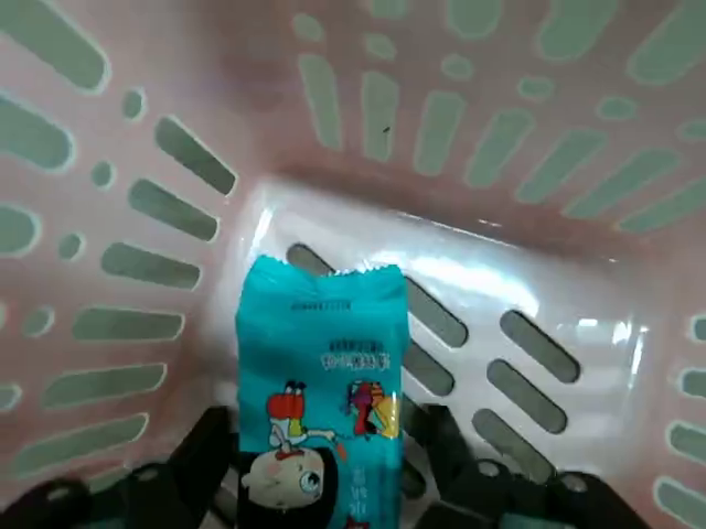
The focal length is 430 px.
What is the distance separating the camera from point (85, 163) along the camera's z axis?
86 millimetres

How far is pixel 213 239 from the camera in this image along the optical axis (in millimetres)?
145

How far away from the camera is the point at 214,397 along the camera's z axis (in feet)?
0.499

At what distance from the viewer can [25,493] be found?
9.7 centimetres

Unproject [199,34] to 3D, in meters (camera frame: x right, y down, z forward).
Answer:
(-0.035, -0.052, 0.095)

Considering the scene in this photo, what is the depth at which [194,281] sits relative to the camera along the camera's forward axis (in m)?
0.141

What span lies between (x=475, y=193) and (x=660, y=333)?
0.076 m

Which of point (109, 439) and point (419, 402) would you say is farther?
point (419, 402)

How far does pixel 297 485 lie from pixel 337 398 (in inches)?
1.01

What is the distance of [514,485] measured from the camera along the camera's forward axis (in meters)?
0.096

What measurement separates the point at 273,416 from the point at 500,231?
0.099 meters

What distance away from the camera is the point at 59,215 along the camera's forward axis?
8.3 cm

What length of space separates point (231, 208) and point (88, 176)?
2.51 inches

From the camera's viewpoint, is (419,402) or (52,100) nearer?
(52,100)

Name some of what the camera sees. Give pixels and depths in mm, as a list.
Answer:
- teal packet (321,386): 121 mm

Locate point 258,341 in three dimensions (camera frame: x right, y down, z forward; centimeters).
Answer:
(-2.8, 2.2, 12.4)

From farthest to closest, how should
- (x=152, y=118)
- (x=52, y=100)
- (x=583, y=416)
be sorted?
(x=583, y=416)
(x=152, y=118)
(x=52, y=100)

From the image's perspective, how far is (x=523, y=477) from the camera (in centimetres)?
14.6
